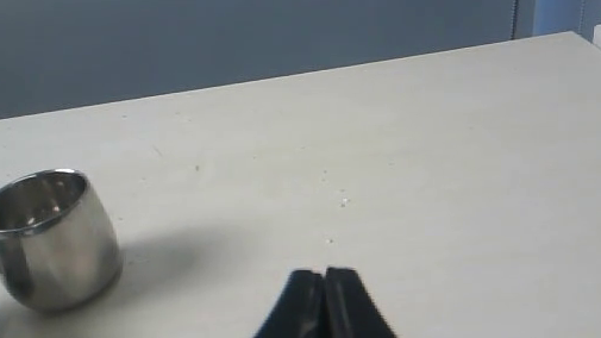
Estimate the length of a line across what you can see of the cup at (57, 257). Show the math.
Real size ≈ 9.3 cm
Endpoints: (22, 177), (78, 303)
Size in pixels = √((78 − 22)² + (303 − 177)²) = 138 px
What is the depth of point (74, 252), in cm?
36.8
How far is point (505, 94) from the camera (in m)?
0.581
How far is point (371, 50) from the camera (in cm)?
95.8
